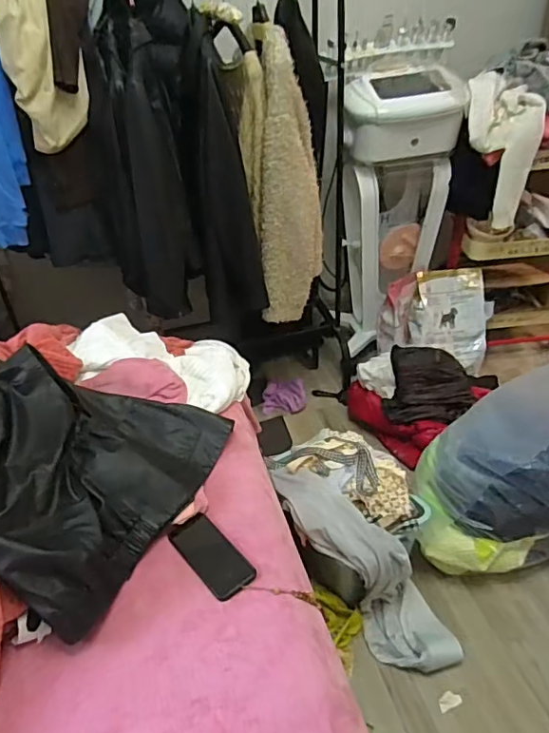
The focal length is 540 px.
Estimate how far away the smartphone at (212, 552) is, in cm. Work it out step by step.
Edge pixels: (184, 521), (241, 590)
True span parallel to the image plane ≈ 15.1 cm
Span in pixels = √((241 − 184)² + (590 − 521)²) = 89 px
Distance = focal length × true span / span in pixels = 540 × 15.1 / 89 = 91.6 cm
